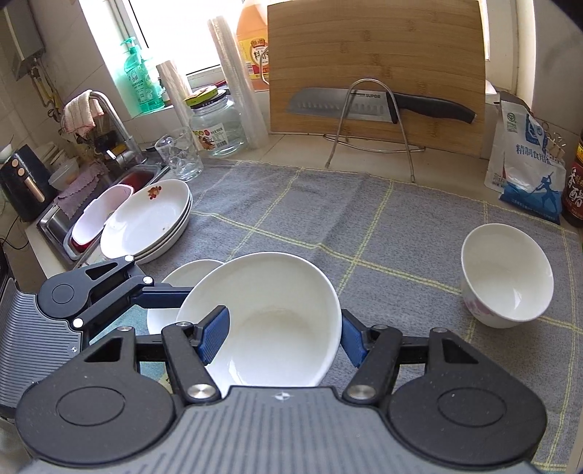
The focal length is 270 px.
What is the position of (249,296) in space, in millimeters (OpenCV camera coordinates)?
(-21, 29, 169)

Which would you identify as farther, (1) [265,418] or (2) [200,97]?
(2) [200,97]

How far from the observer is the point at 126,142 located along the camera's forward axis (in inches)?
26.15

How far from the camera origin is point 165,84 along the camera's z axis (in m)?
0.495

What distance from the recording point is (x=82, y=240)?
22.85 inches

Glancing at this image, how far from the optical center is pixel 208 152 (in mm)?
564

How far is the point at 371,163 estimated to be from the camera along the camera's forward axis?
421mm

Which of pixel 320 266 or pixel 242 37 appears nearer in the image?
pixel 320 266

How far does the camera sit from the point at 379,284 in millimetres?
278

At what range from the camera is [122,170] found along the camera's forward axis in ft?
2.272

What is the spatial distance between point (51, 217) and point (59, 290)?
993 millimetres

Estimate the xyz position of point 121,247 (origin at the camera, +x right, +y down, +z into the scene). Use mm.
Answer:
(-279, -5, 415)

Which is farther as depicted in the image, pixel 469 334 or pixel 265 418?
pixel 469 334

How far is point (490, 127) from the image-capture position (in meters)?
0.320

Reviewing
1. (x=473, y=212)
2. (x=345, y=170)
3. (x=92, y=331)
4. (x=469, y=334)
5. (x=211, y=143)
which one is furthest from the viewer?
(x=211, y=143)

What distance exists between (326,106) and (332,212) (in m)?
0.176

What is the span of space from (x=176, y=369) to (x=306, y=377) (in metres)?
0.084

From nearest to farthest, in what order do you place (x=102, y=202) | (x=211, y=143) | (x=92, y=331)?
(x=92, y=331), (x=211, y=143), (x=102, y=202)

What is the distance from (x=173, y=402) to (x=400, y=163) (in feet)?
1.490

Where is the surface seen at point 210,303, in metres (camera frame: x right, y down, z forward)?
(-0.045, 0.033, 0.164)

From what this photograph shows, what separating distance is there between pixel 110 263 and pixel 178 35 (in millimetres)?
839

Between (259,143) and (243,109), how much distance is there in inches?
3.32

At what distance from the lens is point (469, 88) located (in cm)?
25.8
